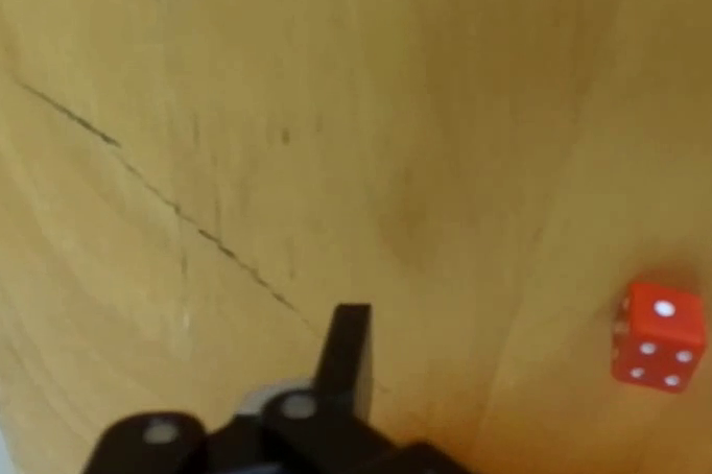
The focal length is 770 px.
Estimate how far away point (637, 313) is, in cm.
15.5
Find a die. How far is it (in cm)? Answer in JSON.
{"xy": [660, 337], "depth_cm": 15.2}
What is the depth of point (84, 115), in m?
0.160
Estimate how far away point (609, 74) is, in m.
0.133
